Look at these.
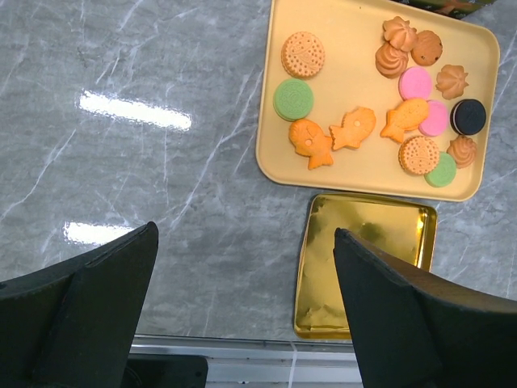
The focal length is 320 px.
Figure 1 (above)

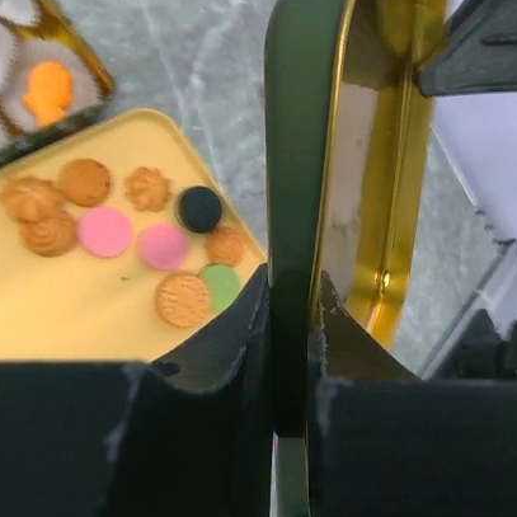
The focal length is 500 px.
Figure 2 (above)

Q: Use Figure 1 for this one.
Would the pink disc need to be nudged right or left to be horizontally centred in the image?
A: left
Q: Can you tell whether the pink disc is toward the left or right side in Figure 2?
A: left
